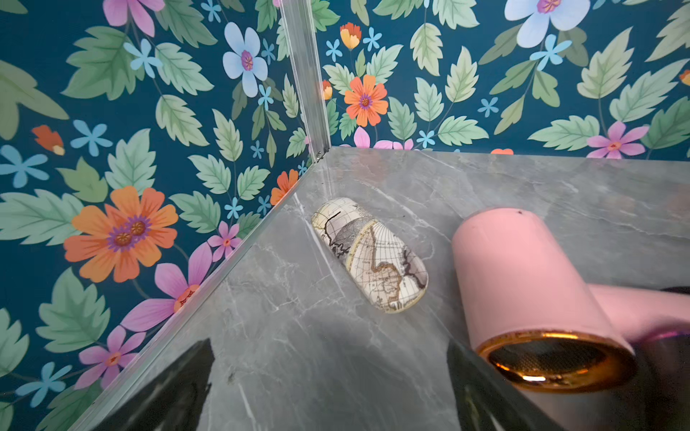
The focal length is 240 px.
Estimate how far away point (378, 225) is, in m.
0.260
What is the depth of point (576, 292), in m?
0.148
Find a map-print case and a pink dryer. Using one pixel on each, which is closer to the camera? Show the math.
Map-print case: at (369, 256), depth ~ 23.4 cm
Pink dryer: at (523, 283), depth ~ 15.4 cm
Depths: 15.4 < 23.4
Answer: pink dryer
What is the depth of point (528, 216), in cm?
19.2
